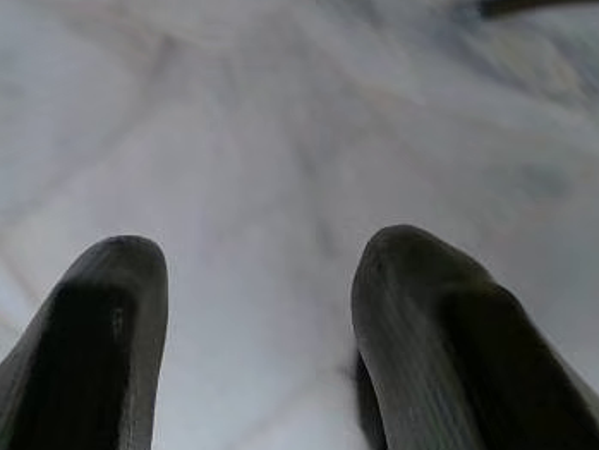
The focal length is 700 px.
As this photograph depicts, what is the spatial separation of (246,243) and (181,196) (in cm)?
8.5

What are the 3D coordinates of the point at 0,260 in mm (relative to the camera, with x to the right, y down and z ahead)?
(-315, 38, 704)

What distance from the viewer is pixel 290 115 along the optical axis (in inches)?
28.54

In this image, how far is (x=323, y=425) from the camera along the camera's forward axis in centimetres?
66.7

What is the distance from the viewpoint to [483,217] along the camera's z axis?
2.263ft

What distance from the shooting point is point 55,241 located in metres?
0.707

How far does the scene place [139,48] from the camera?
76.1cm

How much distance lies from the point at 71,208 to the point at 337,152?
28.6 cm

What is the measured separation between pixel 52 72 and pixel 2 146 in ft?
0.332

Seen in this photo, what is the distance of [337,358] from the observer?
674 millimetres

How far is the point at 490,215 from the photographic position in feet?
2.264

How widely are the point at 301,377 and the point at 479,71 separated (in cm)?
36.9

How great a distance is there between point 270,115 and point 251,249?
14.5cm

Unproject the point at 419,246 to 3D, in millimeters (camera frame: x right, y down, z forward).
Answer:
(15, 3, 91)

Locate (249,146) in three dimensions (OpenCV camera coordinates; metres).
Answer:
(-0.051, -0.080, 0.716)

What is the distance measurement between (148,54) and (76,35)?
9.1 cm

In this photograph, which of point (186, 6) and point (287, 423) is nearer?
point (287, 423)

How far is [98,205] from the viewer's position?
71.5 centimetres

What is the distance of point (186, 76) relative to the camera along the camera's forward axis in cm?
74.9
